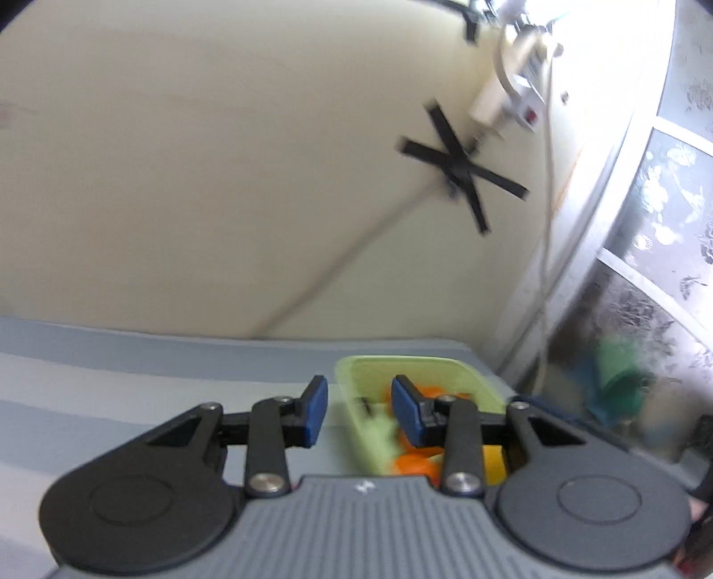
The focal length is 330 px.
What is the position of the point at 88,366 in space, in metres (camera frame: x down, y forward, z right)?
(0.056, 0.223, -0.255)

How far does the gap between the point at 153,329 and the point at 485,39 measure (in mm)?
514

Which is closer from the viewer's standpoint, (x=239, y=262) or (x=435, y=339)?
(x=239, y=262)

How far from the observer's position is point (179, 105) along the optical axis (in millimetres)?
215

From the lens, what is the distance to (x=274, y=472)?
0.206ft

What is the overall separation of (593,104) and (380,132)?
44.1 centimetres

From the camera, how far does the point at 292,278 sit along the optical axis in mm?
367

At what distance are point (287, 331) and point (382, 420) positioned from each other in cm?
16.4

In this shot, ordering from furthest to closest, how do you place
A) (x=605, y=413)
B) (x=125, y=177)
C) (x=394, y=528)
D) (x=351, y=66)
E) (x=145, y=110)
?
(x=605, y=413) > (x=351, y=66) > (x=125, y=177) > (x=145, y=110) > (x=394, y=528)

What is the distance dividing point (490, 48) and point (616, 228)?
37.2 centimetres

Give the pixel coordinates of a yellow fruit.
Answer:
[494, 463]

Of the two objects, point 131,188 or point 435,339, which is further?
point 435,339

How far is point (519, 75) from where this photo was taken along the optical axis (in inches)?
10.56

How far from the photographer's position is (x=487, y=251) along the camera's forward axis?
1.581 ft

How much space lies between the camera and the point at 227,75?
0.218m

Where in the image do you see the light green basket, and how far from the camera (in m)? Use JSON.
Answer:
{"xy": [401, 362], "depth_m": 0.343}

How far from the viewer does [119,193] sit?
230 millimetres

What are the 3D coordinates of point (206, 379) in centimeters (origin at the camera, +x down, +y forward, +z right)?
(7.0, 28.4, -15.0)

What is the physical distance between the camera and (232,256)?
1.049ft
